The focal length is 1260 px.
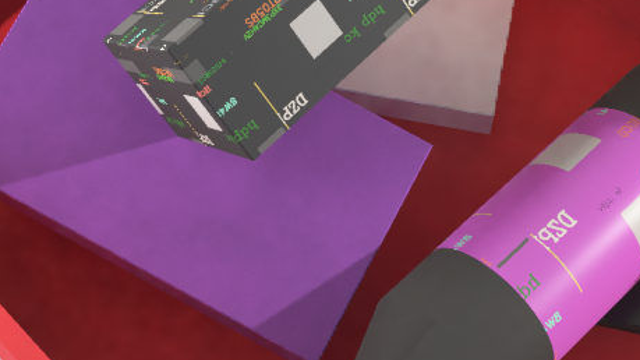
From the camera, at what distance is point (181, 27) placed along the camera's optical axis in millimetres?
516

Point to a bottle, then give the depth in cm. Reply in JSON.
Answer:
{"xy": [527, 272], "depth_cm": 57.2}

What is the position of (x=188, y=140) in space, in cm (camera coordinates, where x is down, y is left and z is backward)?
(-1.9, 6.3, -60.8)

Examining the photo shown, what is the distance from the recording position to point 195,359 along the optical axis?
2.196ft

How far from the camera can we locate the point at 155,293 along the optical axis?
0.69 m

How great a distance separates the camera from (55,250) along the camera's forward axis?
698 millimetres

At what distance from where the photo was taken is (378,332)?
0.57 metres

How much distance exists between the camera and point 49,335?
67.6 centimetres

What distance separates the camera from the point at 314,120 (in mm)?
616

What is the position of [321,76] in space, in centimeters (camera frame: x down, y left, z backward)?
(-4.4, -0.1, -53.5)

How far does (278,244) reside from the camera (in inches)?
23.77
